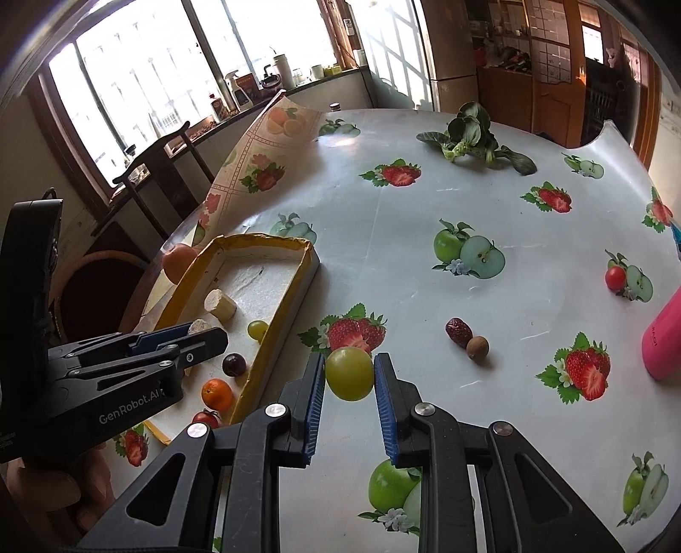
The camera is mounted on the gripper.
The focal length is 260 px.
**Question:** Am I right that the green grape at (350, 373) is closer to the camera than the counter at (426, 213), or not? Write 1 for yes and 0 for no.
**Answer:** 1

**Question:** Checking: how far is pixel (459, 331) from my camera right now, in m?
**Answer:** Approximately 0.227 metres.

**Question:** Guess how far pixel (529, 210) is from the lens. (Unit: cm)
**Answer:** 29.3 centimetres, roughly.

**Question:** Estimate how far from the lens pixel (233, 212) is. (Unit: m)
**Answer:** 0.457 metres from the camera.

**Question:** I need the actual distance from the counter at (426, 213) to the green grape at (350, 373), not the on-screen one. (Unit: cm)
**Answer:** roughly 27.9 centimetres

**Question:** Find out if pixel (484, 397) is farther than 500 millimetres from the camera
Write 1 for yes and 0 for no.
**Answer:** 0

